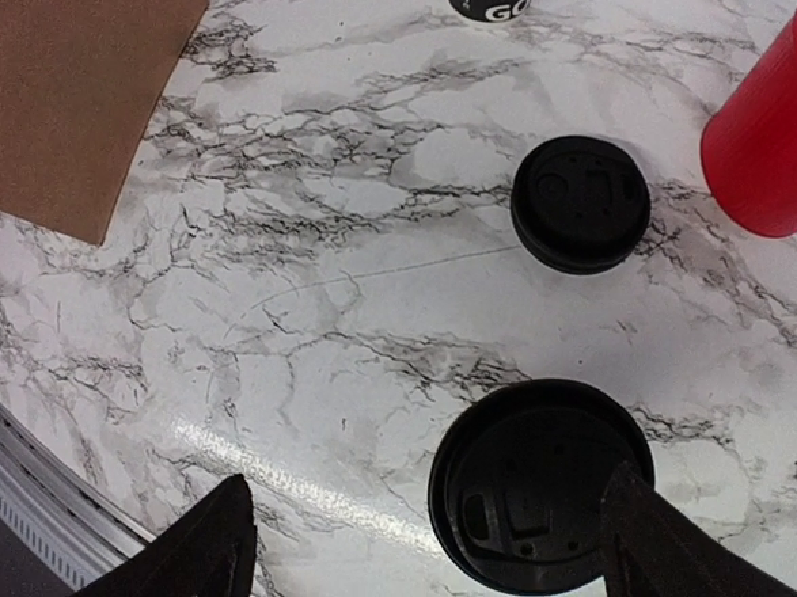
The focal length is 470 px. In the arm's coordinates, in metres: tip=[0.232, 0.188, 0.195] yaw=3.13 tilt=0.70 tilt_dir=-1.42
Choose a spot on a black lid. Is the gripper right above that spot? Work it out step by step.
Black lid: at (580, 206)
Going straight down, the gripper lands at: (452, 456)
Gap right in the image ≈ 0.071 m
Gap up in the image ≈ 0.123 m
Image right, in the arm's axes = (cos(yaw), sin(yaw)) = (cos(3.13), sin(3.13)) = (-1.000, 0.012)
Image up, in the arm's axes = (-sin(yaw), cos(yaw)) = (-0.012, -1.000)
Move = gap right × image right + gap up × image up = 0.071 × (-1.000, 0.012) + 0.123 × (-0.012, -1.000) = (-0.072, -0.122) m
New position = tip + move = (0.232, 0.188) + (-0.072, -0.122) = (0.160, 0.066) m
Length of the move = √((-0.072)² + (-0.122)²) = 0.142 m
Lined up (within 0.02 m)? 0.142 ≥ 0.02, so no
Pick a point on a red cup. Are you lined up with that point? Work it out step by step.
Red cup: at (785, 145)
Going straight down, the gripper lands at: (452, 456)
Gap right in the image ≈ 0.179 m
Gap up in the image ≈ 0.133 m
Image right, in the arm's axes = (cos(yaw), sin(yaw)) = (cos(3.13), sin(3.13)) = (-1.000, 0.012)
Image up, in the arm's axes = (-sin(yaw), cos(yaw)) = (-0.012, -1.000)
Move = gap right × image right + gap up × image up = 0.179 × (-1.000, 0.012) + 0.133 × (-0.012, -1.000) = (-0.181, -0.131) m
New position = tip + move = (0.232, 0.188) + (-0.181, -0.131) = (0.051, 0.057) m
Length of the move = √((-0.181)² + (-0.131)²) = 0.223 m
Lined up (within 0.02 m)? 0.223 ≥ 0.02, so no
